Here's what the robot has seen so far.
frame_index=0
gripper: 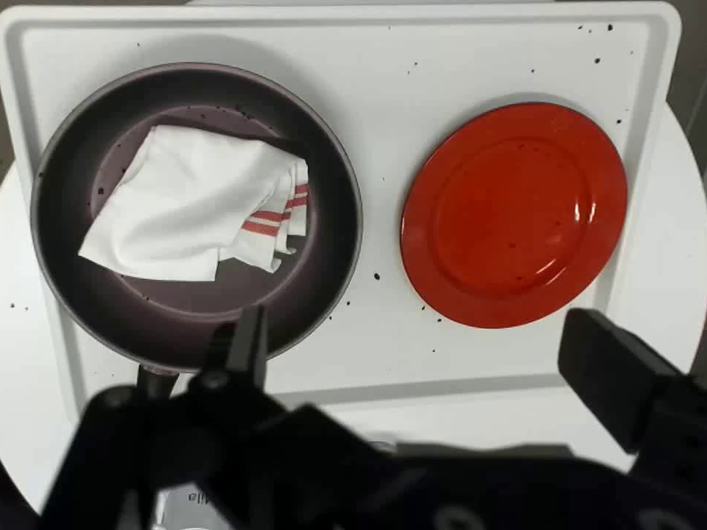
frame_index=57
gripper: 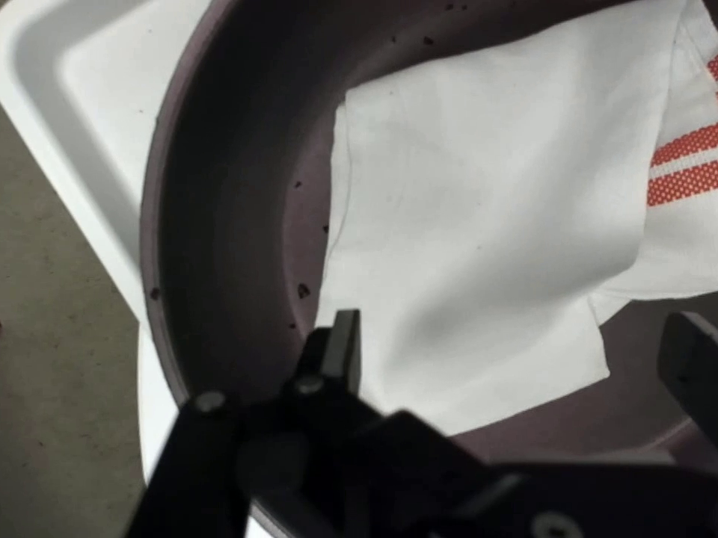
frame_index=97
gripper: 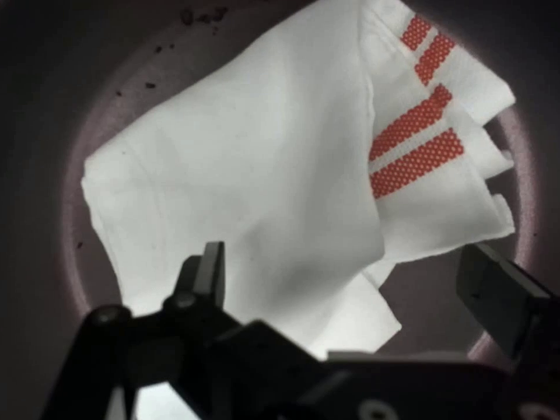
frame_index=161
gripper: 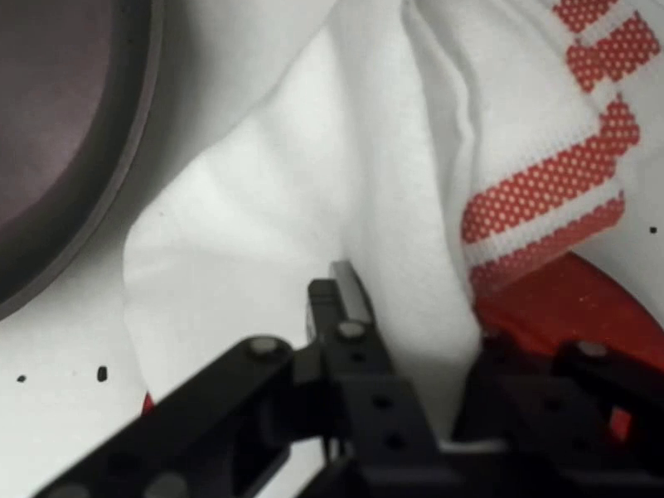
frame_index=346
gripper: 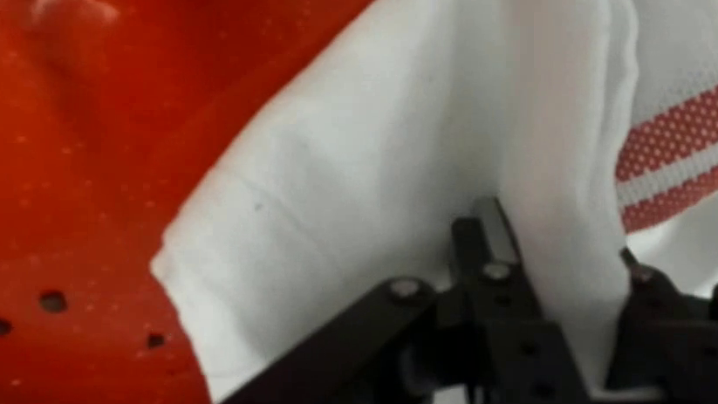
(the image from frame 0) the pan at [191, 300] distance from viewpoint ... 0.583 m
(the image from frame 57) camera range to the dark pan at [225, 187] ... 0.250 m
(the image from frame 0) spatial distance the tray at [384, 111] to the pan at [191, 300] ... 0.288 m
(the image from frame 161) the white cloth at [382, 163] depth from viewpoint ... 0.142 m
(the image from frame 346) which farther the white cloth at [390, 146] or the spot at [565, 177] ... the white cloth at [390, 146]
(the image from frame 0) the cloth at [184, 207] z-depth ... 0.527 m
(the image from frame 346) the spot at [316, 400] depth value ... 0.093 m
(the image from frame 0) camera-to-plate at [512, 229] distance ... 0.628 m
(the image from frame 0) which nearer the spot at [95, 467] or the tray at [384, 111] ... the spot at [95, 467]
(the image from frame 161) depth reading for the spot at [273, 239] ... 0.177 m
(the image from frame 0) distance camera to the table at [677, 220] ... 0.667 m
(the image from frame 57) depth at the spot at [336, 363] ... 0.126 m
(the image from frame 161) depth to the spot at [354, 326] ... 0.132 m
